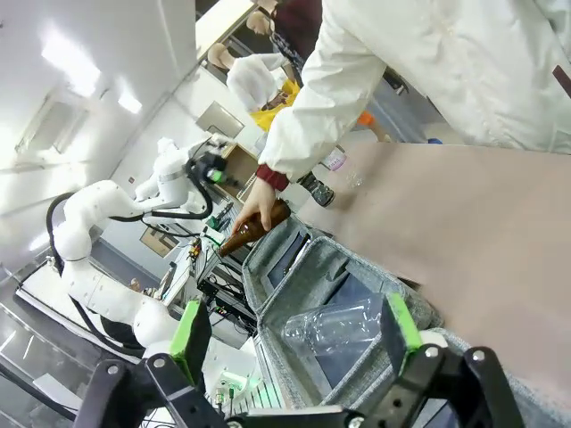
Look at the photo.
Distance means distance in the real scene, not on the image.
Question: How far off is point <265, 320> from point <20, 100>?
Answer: 90.7 inches

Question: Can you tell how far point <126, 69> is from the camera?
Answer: 118.1 inches

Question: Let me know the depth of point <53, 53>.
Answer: 64.0 inches

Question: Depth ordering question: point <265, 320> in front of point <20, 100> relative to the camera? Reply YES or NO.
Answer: YES

